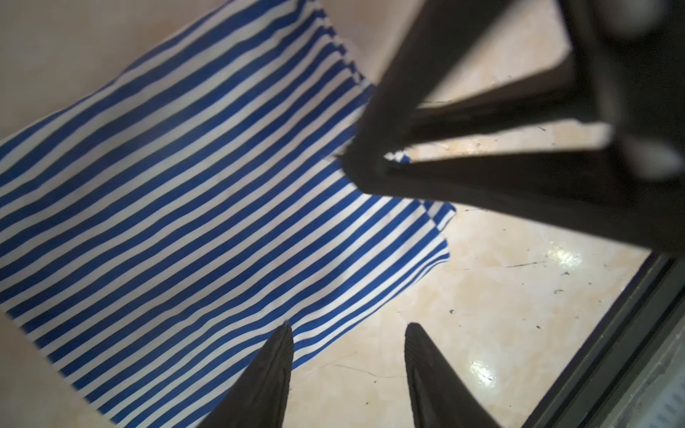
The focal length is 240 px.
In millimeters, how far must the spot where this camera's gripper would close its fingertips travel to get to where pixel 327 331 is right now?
83

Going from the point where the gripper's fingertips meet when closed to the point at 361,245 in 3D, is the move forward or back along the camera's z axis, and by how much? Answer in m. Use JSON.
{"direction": "forward", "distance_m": 0.071}

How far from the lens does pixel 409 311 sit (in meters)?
0.177

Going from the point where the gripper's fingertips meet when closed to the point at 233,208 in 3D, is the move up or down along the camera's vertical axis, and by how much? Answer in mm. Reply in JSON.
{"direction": "up", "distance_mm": 49}

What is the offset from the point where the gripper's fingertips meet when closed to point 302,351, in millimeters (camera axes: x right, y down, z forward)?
(-29, 46, 76)

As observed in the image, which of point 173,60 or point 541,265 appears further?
point 541,265

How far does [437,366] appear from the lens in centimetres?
7.0

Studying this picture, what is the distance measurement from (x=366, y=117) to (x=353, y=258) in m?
0.112

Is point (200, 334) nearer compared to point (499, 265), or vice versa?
point (200, 334)

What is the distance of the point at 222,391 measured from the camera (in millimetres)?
167

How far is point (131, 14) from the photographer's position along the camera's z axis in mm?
132

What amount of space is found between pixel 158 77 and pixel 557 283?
1.008ft

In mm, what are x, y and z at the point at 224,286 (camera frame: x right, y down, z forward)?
(-79, 50, 158)

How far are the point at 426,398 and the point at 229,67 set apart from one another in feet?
0.570

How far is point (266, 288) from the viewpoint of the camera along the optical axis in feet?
0.529

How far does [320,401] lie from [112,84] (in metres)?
0.234

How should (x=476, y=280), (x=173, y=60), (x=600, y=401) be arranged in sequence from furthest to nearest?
(x=600, y=401), (x=476, y=280), (x=173, y=60)

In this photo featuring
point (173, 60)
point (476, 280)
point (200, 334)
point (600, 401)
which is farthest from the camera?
point (600, 401)

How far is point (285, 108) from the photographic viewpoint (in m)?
0.147

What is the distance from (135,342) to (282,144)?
15.4 centimetres

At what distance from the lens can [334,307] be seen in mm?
168

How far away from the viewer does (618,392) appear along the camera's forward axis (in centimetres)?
21.0

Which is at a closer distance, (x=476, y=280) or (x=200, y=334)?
(x=200, y=334)

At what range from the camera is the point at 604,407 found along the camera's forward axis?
0.210 metres

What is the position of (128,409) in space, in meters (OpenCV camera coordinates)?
(-0.145, 0.128, 0.160)

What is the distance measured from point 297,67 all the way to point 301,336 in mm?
166

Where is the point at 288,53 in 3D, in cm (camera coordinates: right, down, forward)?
(-3.4, -8.5, 14.3)
